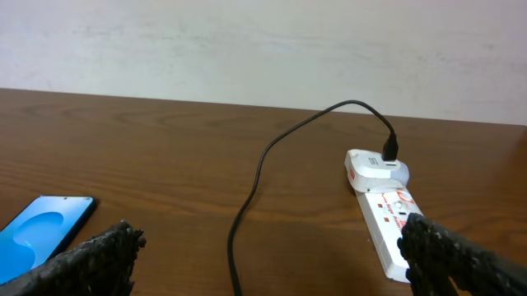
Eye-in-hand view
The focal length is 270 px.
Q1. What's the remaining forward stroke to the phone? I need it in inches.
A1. The phone is 5.6 in ahead.

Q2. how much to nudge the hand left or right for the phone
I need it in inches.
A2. Estimate: 9.3 in to the left.

